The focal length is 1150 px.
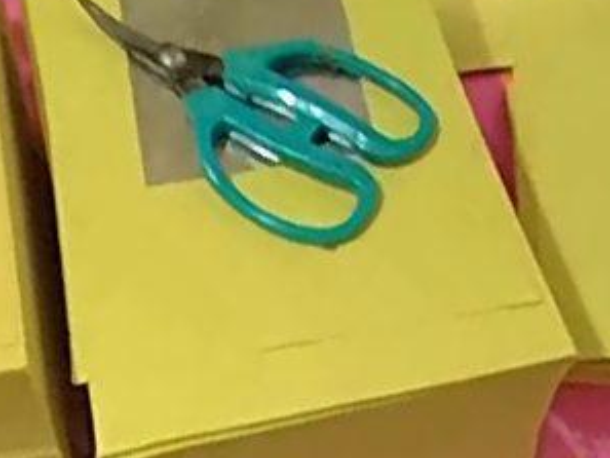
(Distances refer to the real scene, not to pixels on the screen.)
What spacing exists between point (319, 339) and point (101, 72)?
0.144m

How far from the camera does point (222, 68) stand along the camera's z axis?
0.450 m

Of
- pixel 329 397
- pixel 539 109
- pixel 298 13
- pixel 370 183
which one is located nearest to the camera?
pixel 329 397

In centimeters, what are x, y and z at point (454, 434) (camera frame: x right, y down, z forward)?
(6.2, 8.5, 47.9)

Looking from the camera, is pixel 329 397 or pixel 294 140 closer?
pixel 329 397

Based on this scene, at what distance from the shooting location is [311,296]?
0.400 metres

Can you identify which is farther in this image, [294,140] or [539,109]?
[539,109]

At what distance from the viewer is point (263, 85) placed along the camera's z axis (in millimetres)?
443

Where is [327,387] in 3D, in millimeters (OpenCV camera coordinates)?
(7, 52, 382)

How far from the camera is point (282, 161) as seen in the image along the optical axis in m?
0.434

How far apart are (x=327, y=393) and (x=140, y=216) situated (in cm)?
10.0

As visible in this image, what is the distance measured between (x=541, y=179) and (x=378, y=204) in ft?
0.452

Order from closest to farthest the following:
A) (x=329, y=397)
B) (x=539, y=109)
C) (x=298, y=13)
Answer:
(x=329, y=397), (x=298, y=13), (x=539, y=109)

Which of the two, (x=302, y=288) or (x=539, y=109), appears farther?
(x=539, y=109)

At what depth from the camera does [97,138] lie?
1.442 feet

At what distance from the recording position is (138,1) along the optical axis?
48.5 cm

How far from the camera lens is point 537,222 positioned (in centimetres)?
52.1

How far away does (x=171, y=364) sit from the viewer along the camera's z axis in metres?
0.390

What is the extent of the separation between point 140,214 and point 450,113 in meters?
0.125

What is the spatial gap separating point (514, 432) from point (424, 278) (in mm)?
103

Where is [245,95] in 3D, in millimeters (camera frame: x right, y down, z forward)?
(-23, -51, 443)

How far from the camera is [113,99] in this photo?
448 mm

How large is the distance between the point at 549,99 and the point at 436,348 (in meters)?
0.205
